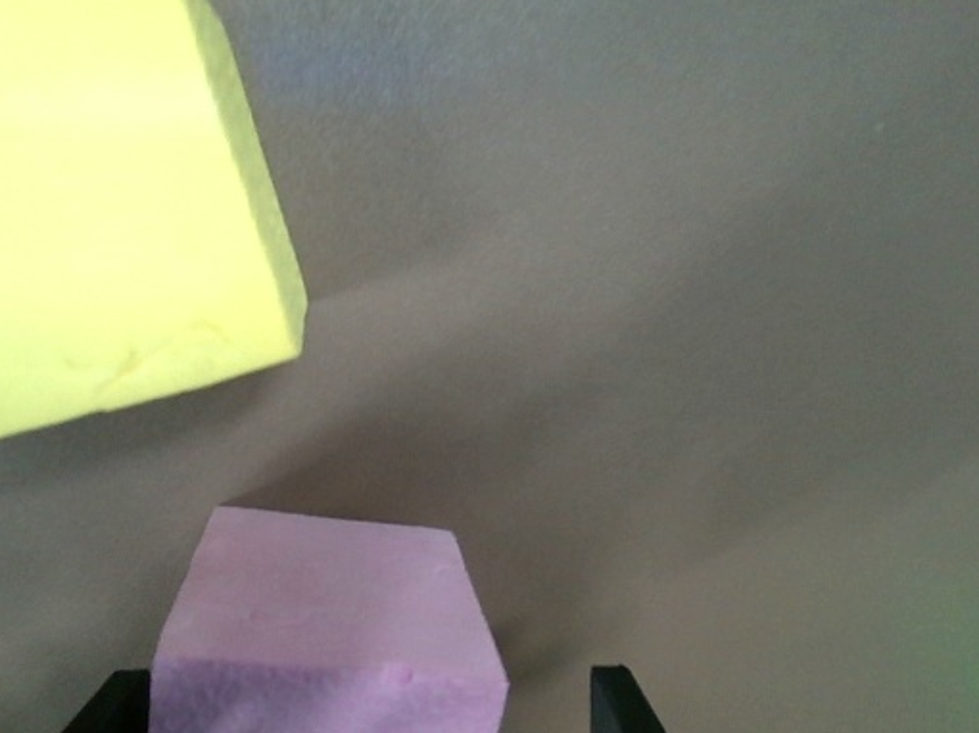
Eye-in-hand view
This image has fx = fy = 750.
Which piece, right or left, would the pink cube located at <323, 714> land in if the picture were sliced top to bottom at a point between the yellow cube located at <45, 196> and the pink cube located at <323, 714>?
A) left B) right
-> B
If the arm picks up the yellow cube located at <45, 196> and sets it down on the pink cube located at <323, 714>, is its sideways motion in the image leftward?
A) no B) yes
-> A
